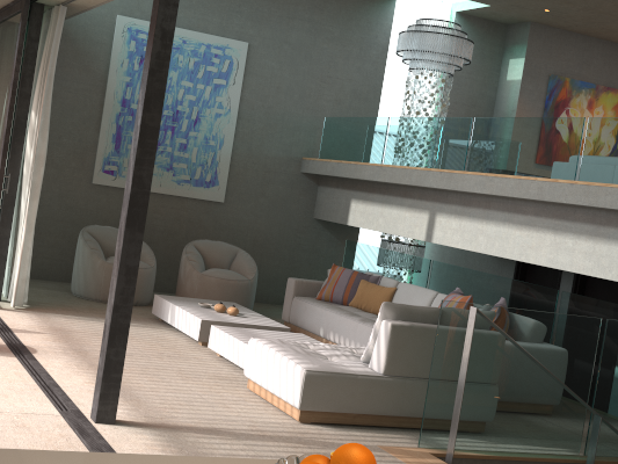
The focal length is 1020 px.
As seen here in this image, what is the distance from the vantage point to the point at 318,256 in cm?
1371

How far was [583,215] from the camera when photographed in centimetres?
897

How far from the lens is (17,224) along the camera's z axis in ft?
32.9

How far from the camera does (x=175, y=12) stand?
594cm

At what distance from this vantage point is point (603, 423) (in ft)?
24.3

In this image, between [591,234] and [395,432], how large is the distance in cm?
285

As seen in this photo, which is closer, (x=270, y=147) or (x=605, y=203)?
(x=605, y=203)

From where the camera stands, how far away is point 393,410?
280 inches

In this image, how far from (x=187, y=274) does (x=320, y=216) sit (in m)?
2.50

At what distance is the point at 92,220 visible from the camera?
12.3 metres

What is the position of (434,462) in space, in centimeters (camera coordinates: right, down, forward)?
(77, 143, 644)

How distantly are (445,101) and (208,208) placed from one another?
345 centimetres

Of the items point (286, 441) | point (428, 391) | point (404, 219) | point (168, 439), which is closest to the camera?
point (168, 439)

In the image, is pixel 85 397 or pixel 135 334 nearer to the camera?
pixel 85 397

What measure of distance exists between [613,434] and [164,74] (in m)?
4.12

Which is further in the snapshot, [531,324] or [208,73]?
[208,73]

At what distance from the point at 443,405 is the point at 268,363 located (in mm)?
1285

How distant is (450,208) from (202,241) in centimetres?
306

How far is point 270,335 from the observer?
893 centimetres

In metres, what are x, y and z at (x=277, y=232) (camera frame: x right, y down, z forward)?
(-0.41, 0.01, 13.41)

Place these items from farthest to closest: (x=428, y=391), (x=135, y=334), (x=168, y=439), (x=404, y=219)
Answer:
(x=404, y=219) → (x=135, y=334) → (x=428, y=391) → (x=168, y=439)

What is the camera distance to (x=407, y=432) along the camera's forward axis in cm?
717

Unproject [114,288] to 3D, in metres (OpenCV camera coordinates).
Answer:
(-1.15, 0.33, 5.98)
